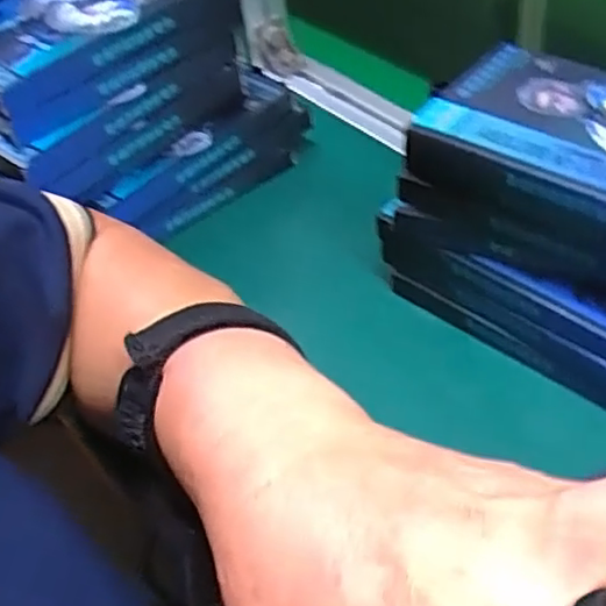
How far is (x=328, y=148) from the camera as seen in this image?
1.916 ft

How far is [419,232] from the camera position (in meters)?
0.410

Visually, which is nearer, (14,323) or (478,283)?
(14,323)

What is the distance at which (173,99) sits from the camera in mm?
480

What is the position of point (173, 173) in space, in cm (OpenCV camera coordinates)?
(-8.3, -8.3, 49.9)

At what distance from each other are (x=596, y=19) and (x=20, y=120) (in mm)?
552

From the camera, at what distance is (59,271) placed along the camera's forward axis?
32.5cm

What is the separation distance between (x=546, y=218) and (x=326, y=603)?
0.238m

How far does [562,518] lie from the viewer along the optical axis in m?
0.155

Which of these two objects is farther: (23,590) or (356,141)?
(356,141)

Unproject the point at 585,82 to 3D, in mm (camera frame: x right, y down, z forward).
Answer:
(142, -111, 382)

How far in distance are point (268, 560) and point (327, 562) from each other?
19 mm

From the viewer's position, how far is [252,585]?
0.186 metres

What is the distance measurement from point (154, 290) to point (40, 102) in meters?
0.157

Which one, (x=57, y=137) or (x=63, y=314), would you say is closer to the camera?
(x=63, y=314)

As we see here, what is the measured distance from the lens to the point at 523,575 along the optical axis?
153 millimetres

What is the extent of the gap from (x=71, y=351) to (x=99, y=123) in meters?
0.169

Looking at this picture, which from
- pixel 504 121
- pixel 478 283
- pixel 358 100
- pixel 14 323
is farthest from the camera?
pixel 358 100

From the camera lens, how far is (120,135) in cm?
45.8

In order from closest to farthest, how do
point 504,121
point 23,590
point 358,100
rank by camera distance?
1. point 23,590
2. point 504,121
3. point 358,100

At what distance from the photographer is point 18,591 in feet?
0.792

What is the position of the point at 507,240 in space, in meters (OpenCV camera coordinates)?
(0.105, -0.032, 0.386)

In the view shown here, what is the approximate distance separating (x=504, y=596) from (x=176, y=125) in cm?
39.7
